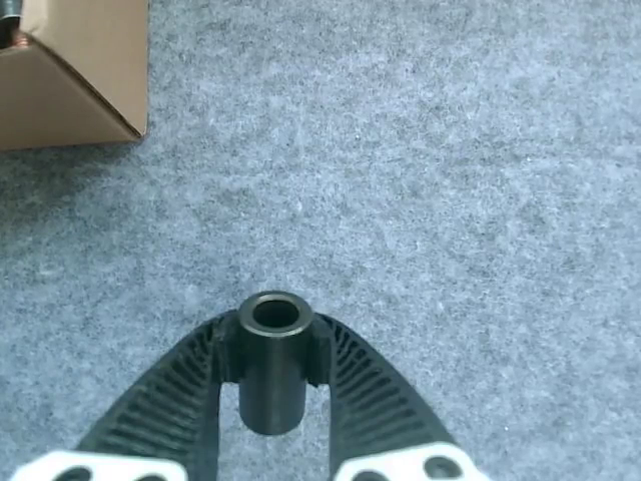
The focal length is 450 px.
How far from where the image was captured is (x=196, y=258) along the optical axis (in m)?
0.165

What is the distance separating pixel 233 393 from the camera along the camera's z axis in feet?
0.521

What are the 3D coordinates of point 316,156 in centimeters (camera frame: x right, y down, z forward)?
(0.2, -2.8, 16.9)

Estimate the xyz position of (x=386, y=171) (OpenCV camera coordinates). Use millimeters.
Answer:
(27, -23, 167)

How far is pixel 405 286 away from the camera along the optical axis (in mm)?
160

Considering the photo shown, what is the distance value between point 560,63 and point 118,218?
6.87 inches

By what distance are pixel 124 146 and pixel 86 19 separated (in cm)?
5.0

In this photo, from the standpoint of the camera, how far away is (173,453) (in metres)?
0.079

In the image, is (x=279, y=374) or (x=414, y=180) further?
(x=414, y=180)

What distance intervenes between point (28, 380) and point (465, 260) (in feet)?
0.526

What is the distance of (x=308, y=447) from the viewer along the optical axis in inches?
6.06

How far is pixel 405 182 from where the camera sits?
0.545 ft

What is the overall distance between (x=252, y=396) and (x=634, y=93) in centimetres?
17.1

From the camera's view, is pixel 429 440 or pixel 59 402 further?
pixel 59 402

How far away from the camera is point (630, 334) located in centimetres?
15.4

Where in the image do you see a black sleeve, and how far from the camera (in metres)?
(272,372), 0.110 metres

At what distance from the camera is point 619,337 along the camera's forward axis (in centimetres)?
15.4

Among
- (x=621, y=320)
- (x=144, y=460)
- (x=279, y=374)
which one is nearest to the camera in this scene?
(x=144, y=460)
